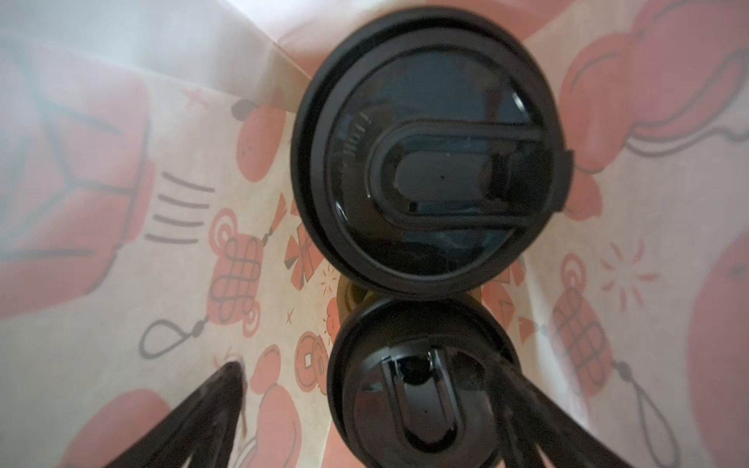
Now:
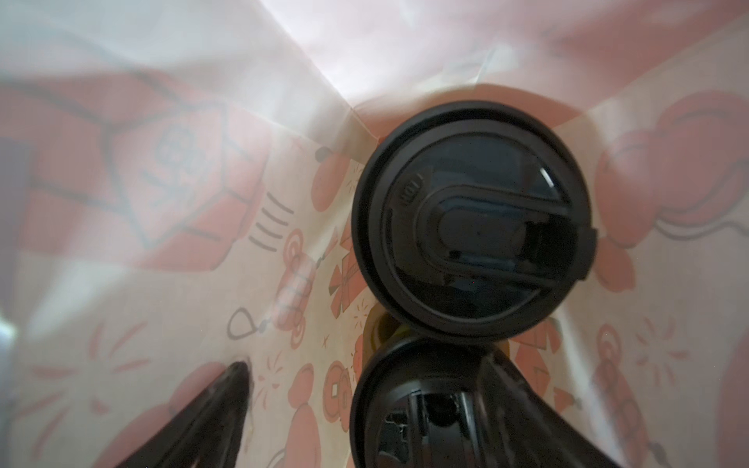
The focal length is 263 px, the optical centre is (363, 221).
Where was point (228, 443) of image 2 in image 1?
on the gripper
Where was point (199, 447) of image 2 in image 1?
on the gripper
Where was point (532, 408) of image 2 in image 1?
on the gripper
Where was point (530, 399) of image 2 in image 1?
on the gripper
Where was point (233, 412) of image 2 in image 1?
on the gripper
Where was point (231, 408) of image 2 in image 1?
on the gripper
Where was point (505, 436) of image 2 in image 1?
on the gripper
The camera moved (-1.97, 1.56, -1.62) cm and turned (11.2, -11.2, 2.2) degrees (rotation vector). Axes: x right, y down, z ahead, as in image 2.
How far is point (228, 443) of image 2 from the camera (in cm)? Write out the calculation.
Same point in image 1: it moves with the camera, so can't triangulate
Estimated depth ≈ 8.2 cm
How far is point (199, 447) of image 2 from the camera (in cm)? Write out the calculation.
Same point in image 1: it moves with the camera, so can't triangulate
Estimated depth ≈ 6.8 cm
